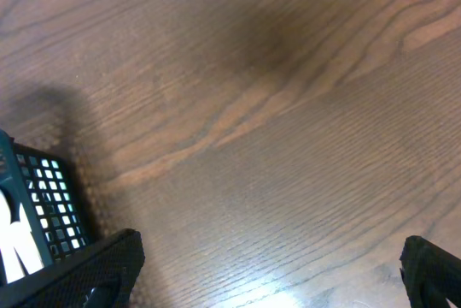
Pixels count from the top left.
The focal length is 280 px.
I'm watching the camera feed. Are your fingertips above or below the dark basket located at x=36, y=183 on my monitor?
Below
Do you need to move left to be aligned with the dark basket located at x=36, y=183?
Yes
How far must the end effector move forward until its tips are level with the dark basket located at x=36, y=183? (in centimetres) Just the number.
13.9
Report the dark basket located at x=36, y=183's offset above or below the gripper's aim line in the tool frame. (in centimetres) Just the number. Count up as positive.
-5.6
